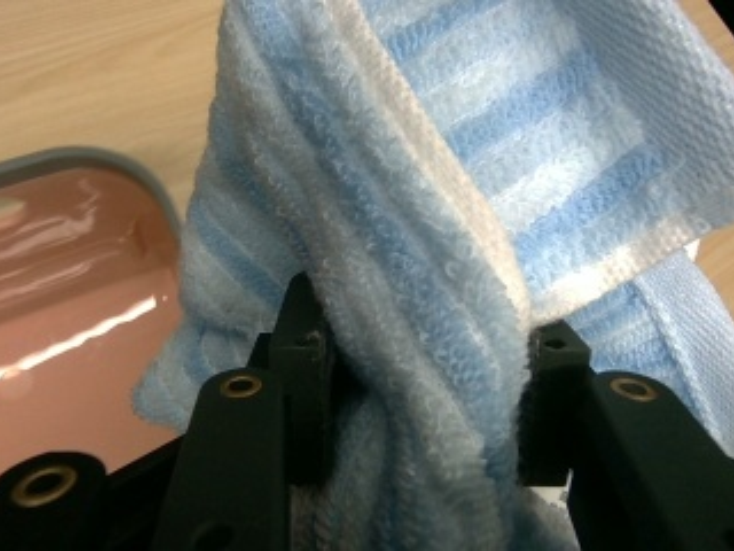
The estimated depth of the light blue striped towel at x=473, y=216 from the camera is 0.078 m.
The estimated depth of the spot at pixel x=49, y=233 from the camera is 0.237 m.
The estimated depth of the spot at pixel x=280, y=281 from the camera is 0.110 m.
